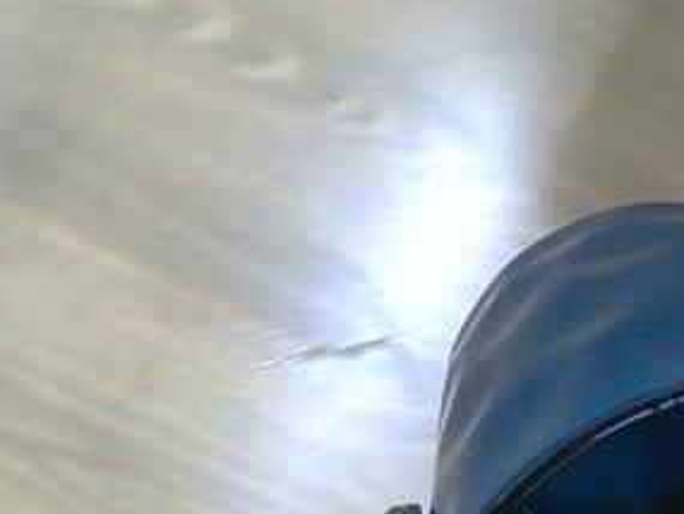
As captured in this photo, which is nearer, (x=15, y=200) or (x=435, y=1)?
(x=435, y=1)

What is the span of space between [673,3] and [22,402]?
24.3cm

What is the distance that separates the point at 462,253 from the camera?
0.916 feet

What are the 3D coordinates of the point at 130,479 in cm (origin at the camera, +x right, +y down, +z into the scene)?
(-7.4, 7.9, 32.8)

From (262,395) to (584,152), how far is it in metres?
0.13

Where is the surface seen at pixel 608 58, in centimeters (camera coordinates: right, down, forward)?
(7.2, -5.3, 25.6)

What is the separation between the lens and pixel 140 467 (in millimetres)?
326

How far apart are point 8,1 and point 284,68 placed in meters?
0.08

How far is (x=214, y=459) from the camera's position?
1.042 ft

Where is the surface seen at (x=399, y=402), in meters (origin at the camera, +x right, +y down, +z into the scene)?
(0.018, 0.048, 0.296)

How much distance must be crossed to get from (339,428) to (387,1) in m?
0.13

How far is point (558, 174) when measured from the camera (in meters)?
0.27

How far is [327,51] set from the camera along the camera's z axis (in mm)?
275

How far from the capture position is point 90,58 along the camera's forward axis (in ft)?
0.96

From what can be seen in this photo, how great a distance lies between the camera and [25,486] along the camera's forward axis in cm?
33.9

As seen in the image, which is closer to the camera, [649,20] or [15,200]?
[649,20]

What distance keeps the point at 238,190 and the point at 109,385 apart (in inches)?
3.27

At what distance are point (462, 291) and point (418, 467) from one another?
2.43 inches

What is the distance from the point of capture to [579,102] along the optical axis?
26.1cm

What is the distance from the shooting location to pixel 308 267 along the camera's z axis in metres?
0.29
